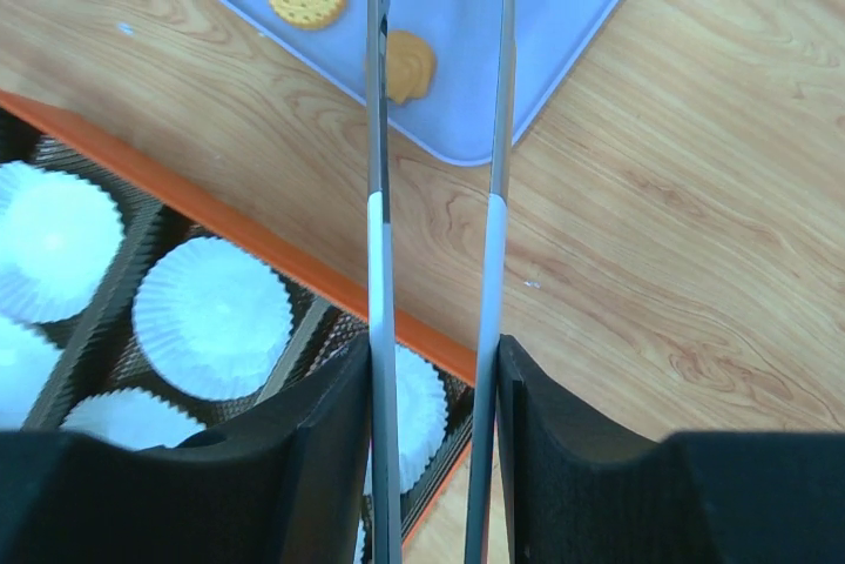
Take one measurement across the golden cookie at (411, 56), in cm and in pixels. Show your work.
True span: about 3.7 cm
Edges: (411, 33), (411, 98)
Span in pixels = 98 - 33 = 65 px
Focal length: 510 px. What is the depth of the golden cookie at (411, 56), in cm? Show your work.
Depth = focal length * true span / span in pixels = 510 * 3.7 / 65 = 29.0 cm
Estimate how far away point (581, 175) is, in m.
0.307
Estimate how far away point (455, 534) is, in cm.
32.7
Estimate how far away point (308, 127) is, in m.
0.306
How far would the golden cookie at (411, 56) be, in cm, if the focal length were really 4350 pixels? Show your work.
Depth = focal length * true span / span in pixels = 4350 * 3.7 / 65 = 247.6 cm
